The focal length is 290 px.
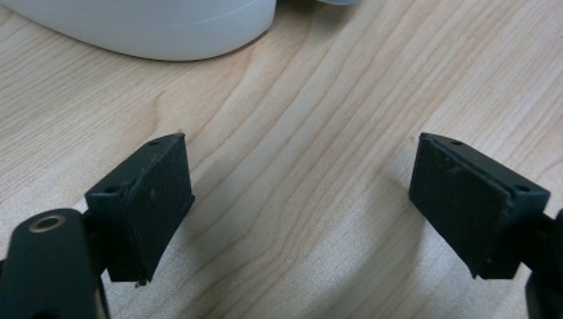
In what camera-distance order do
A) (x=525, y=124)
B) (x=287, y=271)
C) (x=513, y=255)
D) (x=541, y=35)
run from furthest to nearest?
(x=541, y=35), (x=525, y=124), (x=287, y=271), (x=513, y=255)

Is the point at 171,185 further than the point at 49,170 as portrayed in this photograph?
No

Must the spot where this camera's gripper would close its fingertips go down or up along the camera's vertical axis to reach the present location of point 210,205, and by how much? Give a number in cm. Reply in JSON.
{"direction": "down", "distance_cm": 2.1}

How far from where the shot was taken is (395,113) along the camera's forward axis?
0.12m

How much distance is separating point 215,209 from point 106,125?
0.06m

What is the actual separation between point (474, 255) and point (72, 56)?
0.17 m

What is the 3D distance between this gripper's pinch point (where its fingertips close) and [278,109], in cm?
1.9

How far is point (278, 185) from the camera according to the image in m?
0.10

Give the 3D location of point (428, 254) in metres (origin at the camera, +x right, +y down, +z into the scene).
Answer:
(0.048, 0.031, 0.094)

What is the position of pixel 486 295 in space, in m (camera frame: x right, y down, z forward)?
(0.064, 0.042, 0.089)

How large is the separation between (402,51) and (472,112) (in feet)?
0.13

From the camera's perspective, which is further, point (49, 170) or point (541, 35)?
point (541, 35)

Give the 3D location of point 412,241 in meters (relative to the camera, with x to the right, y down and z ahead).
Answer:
(0.044, 0.027, 0.096)

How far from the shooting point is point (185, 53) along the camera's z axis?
11.9cm

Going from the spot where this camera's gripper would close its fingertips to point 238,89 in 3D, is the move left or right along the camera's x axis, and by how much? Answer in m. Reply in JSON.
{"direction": "left", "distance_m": 0.023}

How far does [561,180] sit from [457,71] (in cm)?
5.7

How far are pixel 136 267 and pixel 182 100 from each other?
0.238ft

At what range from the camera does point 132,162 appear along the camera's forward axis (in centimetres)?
7.2

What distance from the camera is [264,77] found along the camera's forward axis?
123mm

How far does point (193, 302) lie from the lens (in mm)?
88

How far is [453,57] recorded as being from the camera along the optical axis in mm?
129

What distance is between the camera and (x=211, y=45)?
11.7 centimetres

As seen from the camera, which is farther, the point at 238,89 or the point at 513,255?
the point at 238,89

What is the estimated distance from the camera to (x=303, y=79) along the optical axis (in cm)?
12.3

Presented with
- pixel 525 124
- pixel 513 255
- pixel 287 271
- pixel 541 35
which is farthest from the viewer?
pixel 541 35

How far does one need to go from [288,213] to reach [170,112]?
6.2 cm

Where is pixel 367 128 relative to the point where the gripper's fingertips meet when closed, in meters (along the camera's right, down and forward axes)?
(0.029, -0.008, 0.006)
